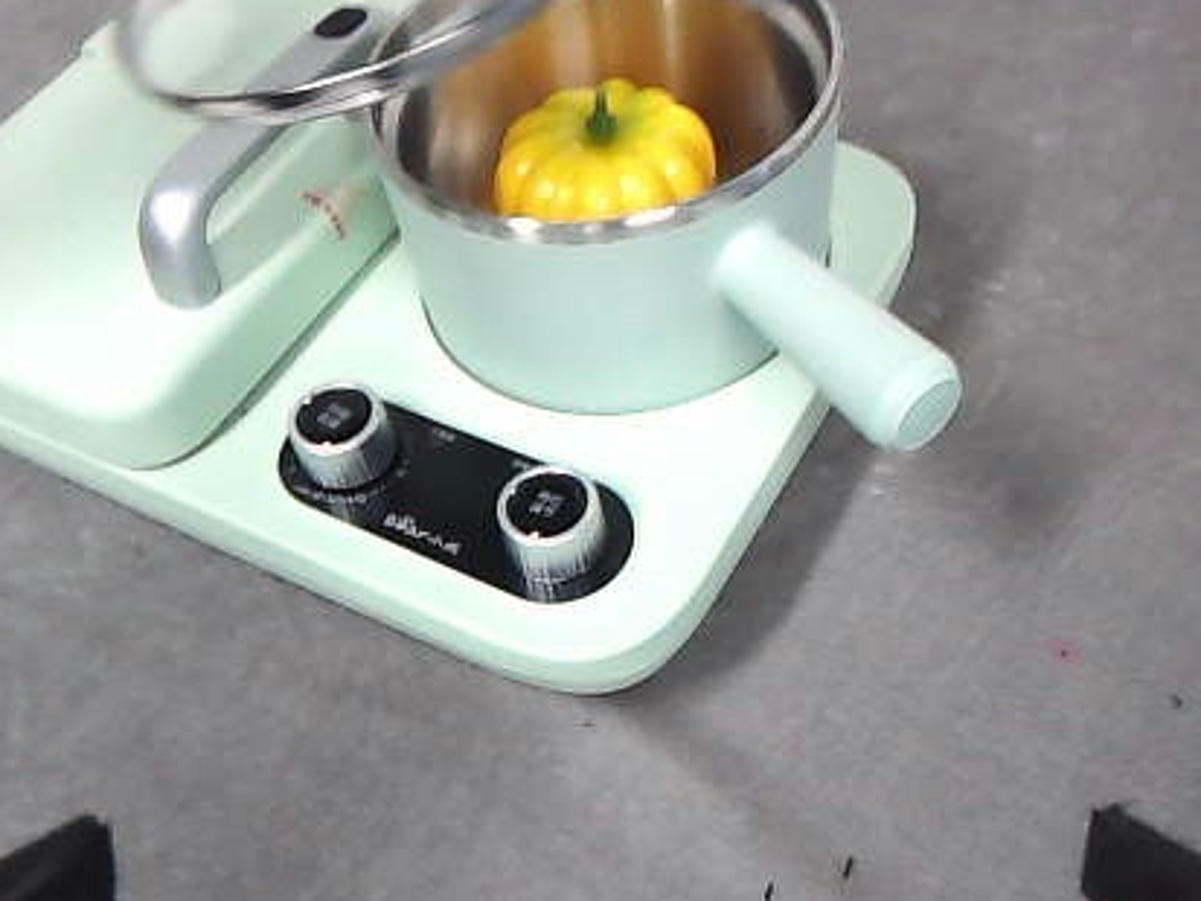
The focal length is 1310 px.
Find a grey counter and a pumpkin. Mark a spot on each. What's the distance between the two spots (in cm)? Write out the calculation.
Grey counter: pixel (1155, 579), depth ≈ 45.9 cm
Pumpkin: pixel (603, 155), depth ≈ 46.1 cm
Difference across the image ≈ 24.4 cm
Depth difference = 46.1 - 45.9 = 0.2 cm
Distance = sqrt(difference across the image^2 + depth difference^2) = sqrt(24.4^2 + 0.2^2) = 24.4 cm
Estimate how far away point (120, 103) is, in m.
0.541
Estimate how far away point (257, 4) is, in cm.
56.8
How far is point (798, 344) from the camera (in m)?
0.395
